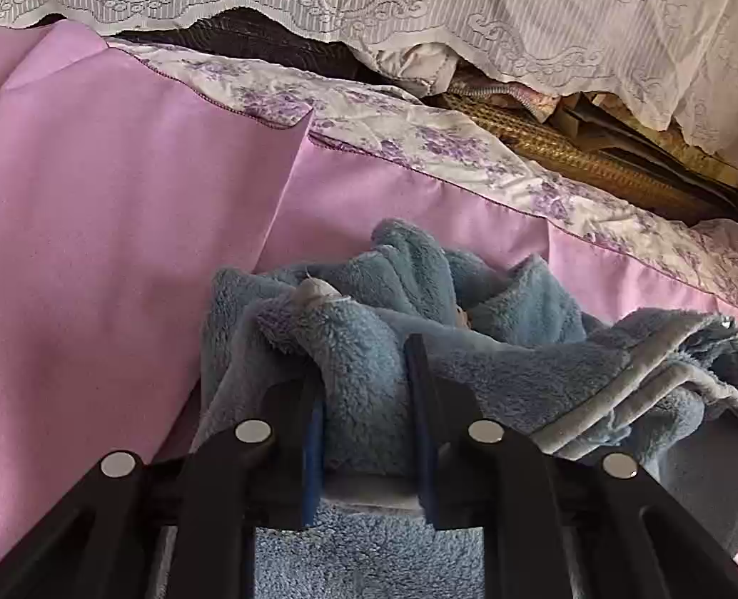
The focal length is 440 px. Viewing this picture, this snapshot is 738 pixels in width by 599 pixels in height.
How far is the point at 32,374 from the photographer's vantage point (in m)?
0.156

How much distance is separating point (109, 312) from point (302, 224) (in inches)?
5.26

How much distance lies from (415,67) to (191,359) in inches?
15.76

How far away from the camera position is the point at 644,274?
0.362 meters

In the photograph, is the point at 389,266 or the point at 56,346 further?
the point at 389,266

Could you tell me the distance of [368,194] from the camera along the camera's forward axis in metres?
0.311

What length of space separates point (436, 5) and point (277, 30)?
180 mm

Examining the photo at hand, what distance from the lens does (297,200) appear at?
0.287m

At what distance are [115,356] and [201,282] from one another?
2.63 inches

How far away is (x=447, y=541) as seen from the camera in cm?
15.4

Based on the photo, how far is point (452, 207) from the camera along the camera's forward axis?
1.078 feet

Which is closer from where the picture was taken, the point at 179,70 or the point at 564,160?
the point at 179,70

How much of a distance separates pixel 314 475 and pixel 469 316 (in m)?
0.200

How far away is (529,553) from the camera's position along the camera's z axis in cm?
5.3

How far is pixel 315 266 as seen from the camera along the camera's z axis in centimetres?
23.4

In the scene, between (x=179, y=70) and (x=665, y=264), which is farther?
(x=665, y=264)

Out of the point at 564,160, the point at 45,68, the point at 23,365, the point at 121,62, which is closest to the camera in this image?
the point at 23,365

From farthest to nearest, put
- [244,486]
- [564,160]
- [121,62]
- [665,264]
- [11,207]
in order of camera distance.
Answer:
[564,160] → [665,264] → [121,62] → [11,207] → [244,486]

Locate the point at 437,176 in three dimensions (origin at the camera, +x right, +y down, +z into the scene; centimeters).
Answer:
(5.5, -9.9, 34.3)

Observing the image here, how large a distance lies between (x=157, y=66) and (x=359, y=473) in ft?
1.229

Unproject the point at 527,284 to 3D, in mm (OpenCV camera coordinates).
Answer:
(102, -8, 271)

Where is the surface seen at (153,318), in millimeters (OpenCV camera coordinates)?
(-109, 12, 204)

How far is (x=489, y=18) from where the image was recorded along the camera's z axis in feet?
1.275
